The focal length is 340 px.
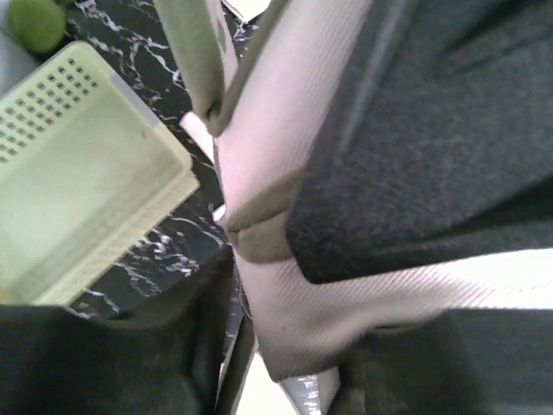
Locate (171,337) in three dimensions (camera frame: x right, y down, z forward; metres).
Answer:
(-0.017, 0.022, 0.058)

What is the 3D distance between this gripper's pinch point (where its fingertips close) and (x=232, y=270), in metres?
0.021

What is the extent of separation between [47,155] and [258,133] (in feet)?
1.583

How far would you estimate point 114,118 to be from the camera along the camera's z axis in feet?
1.470

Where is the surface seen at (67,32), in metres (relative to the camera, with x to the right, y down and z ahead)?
(-0.289, -0.255, 0.479)

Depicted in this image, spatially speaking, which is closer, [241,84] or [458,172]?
[458,172]

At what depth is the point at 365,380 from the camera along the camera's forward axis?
58 mm

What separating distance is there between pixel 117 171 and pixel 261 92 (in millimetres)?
424

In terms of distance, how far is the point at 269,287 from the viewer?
0.070m

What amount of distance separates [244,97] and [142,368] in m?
0.053

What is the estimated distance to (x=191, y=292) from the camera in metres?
0.091

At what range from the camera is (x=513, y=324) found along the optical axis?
33 mm

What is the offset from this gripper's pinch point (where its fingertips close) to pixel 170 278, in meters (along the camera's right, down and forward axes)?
(-0.121, 0.065, 0.267)

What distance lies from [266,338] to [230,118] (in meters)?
0.050

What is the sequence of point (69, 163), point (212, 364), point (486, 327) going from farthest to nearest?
point (69, 163) → point (212, 364) → point (486, 327)

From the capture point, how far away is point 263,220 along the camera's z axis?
6.6cm

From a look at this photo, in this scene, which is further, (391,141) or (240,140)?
(240,140)

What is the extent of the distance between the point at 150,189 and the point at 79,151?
11.1 centimetres

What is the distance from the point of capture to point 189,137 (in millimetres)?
446

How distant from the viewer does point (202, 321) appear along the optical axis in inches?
3.22

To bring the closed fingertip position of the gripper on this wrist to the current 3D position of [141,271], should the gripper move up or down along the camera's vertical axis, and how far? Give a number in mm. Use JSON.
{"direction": "down", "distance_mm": 56}

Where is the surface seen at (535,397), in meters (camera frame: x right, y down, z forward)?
(0.023, 0.016, 0.029)

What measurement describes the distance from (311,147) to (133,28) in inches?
20.89

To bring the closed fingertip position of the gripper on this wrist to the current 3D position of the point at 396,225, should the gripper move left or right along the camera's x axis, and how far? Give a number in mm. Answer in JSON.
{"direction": "right", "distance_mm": 18}

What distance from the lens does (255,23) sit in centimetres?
47.0

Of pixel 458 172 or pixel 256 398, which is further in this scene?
pixel 256 398

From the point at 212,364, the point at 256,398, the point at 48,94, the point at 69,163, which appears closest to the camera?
the point at 212,364
